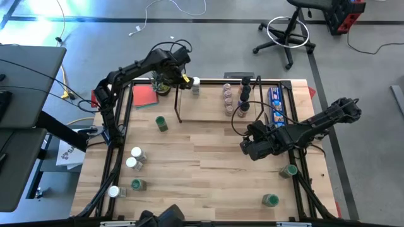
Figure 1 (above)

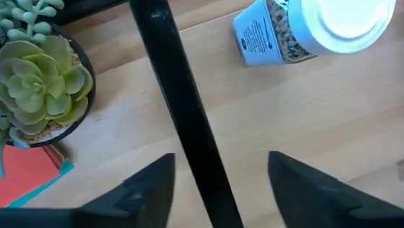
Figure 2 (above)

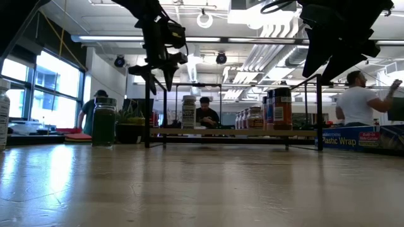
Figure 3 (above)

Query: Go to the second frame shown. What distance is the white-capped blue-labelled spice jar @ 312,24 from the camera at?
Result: 103 mm
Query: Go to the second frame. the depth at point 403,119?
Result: 244 mm
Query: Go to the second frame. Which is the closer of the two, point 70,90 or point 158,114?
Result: Point 70,90
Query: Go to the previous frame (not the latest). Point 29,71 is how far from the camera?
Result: 153 mm
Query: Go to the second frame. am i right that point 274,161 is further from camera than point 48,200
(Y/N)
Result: N
